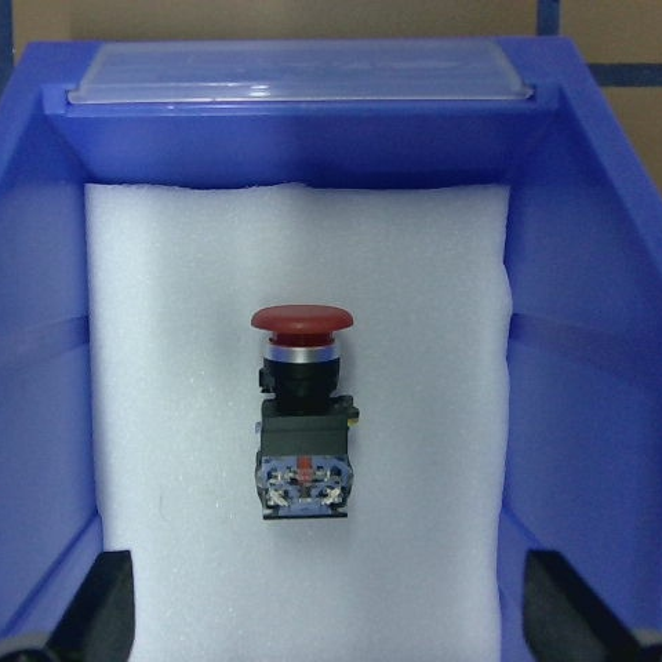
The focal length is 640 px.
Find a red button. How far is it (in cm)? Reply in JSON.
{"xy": [301, 324], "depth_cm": 22.8}
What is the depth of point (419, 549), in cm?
27.4
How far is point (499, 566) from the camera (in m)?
0.27
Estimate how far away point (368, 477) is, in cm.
27.1
